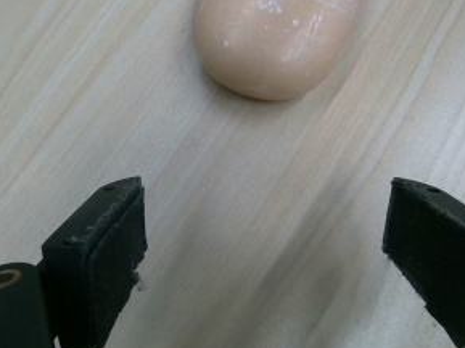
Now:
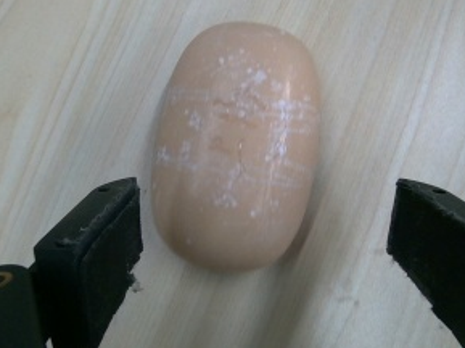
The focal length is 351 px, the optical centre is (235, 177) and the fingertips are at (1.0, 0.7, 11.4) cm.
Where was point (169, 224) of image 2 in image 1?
[210, 26]
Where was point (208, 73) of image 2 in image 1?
out of view
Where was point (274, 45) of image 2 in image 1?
out of view
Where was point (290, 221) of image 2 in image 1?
[328, 43]
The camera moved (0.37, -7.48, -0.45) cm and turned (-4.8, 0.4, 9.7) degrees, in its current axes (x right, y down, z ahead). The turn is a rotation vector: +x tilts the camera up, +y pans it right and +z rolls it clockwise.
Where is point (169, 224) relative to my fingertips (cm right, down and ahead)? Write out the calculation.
In image 1: (210, 26)
Lens distortion: small
Without the rotation = (210, 26) rotated by (4.8, -0.4, -9.7) degrees = (178, -3)
Shift in y = -3 - 224 = -227 px
Pixels from centre = -3 - 177 = -180 px
Depth = (focal length × move down - pixels from centre × move ahead) / shift = (351 × (-7.48) - (-180) × (-0.45)) / (-227) = (-2625.48 - 81) / (-227) = -2706.48 / (-227) = 11.9 cm
Right of the camera = (x - centre x) × depth / focal length = (169 - 235) × 11.9 / 351 = -2.2 cm
Down from the camera = (y - centre y) × depth / focal length = (224 - 177) × 11.9 / 351 = 1.6 cm
Offset = (right, down, depth) - fingertips = (-2.2, 1.6, 11.9) - (1.0, 0.7, 11.4) = (-3.2, 0.9, 0.5) cm
Is that point where the fingertips would close? maybe
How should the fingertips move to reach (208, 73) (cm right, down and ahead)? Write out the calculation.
In image 1: out of view, so can't triangulate
Depth by eye ≈ 12.1 cm
Right of the camera = (x - centre x) × depth / focal length = (208 - 235) × 12.1 / 351 = -0.9 cm
Down from the camera = (y - centre y) × depth / focal length = (73 - 177) × 12.1 / 351 = -3.6 cm
Offset = (right, down, depth) - fingertips = (-0.9, -3.6, 12.1) - (1.0, 0.7, 11.4) = (-1.9, -4.3, 0.7) cm
Is that point where the fingertips would close? no
